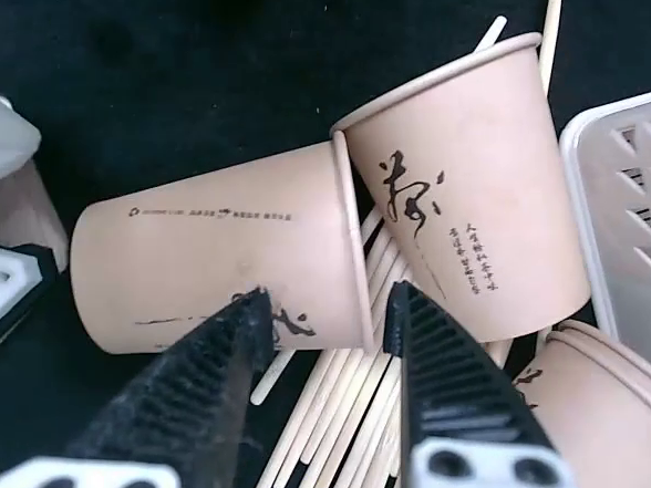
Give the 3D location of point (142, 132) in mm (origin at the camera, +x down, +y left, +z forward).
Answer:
(-46, 75, 206)

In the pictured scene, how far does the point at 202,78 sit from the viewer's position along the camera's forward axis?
8.21 inches

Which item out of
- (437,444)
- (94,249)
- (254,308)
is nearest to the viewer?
(437,444)

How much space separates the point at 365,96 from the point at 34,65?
0.134 meters

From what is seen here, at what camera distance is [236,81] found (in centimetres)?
21.0

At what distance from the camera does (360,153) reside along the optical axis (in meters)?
0.168

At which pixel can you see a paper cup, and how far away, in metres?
(206, 256), 0.156 metres

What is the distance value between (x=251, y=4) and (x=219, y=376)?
0.551 ft

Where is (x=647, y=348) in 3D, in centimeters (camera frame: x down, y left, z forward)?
(4.5, -14.0, 21.7)

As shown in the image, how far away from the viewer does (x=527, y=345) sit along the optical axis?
0.738 ft

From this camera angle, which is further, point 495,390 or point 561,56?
point 561,56

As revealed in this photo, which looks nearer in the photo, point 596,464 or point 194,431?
point 194,431

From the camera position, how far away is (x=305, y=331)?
0.155 meters

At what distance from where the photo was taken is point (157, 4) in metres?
0.205

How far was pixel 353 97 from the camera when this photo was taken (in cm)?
21.7

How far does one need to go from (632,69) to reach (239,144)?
7.50 inches

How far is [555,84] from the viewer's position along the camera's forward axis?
9.17 inches

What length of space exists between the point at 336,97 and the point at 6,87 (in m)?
0.132
